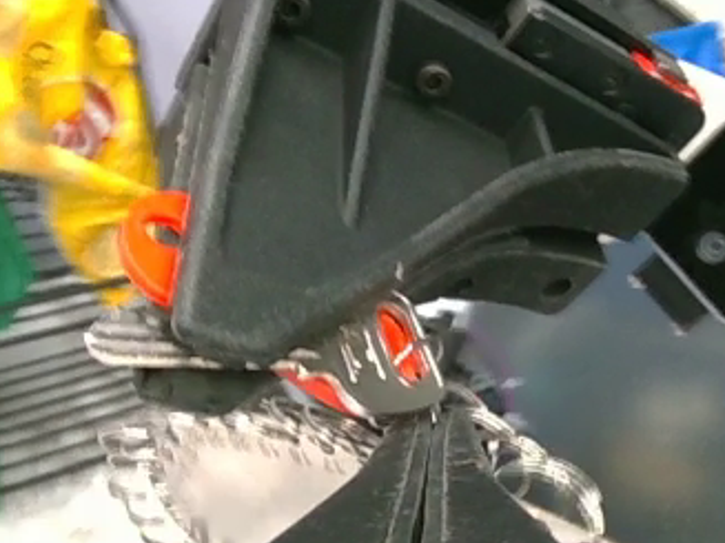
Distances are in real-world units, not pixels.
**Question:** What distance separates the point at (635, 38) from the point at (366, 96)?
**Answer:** 69 millimeters

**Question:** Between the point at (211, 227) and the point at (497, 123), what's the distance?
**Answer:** 75 millimeters

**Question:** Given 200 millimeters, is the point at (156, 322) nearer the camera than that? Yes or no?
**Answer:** yes

